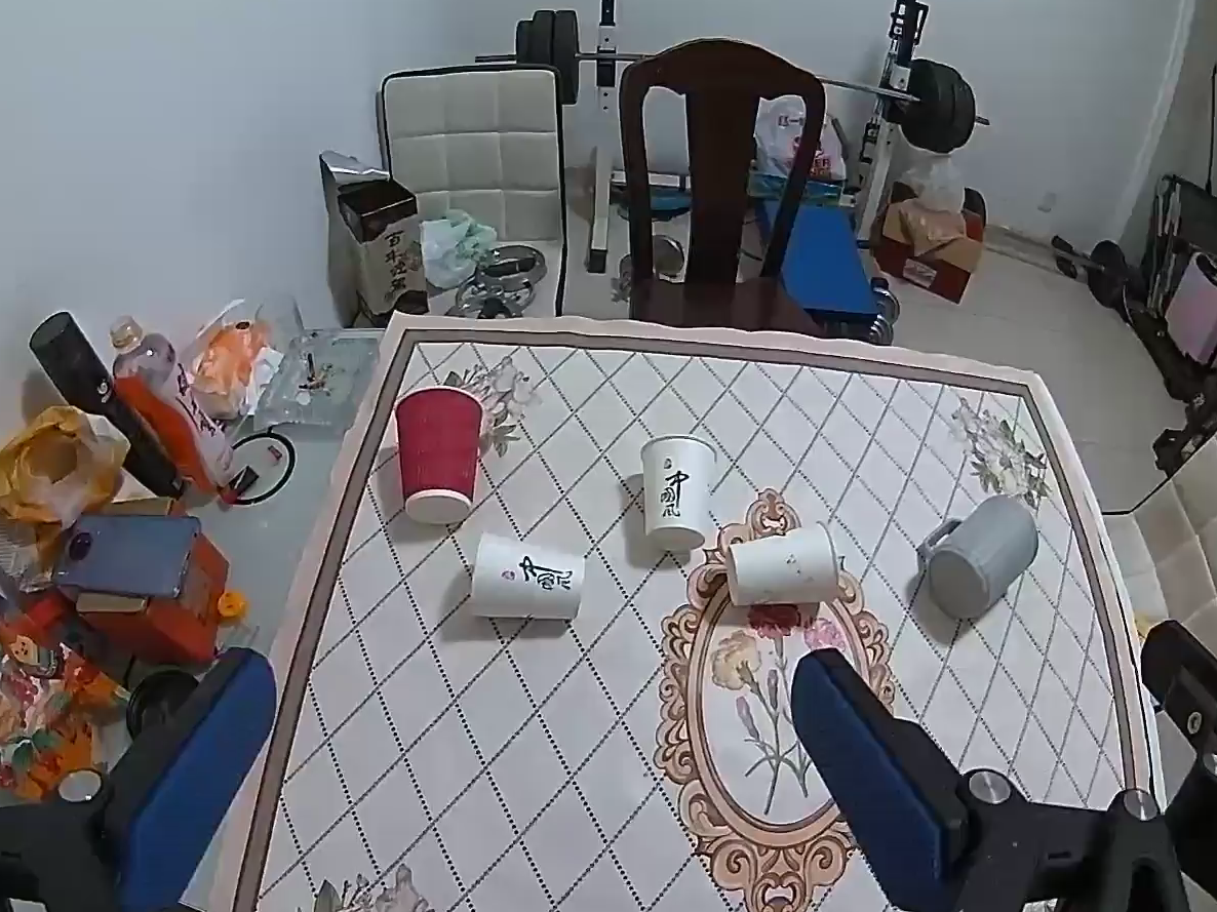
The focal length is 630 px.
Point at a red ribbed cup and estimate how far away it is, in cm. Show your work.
Position in the image: (436, 456)
Edge pixels: (441, 386), (441, 526)
Span in the image = 526 - 386 = 140 px
True span ≈ 13.2 cm
Distance = focal length × true span / span in the image = 630 × 13.2 / 140 = 59.4 cm
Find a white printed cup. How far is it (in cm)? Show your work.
Position in the image: (676, 493)
Edge pixels: (678, 435), (678, 554)
Span in the image = 554 - 435 = 119 px
True span ≈ 10.7 cm
Distance = focal length × true span / span in the image = 630 × 10.7 / 119 = 56.6 cm
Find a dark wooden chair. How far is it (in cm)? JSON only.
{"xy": [714, 182], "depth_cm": 115.4}
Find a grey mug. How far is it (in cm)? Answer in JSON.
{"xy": [979, 555], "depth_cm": 45.1}
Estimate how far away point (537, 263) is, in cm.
133.8
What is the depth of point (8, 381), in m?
0.445
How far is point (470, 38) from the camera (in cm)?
184.4
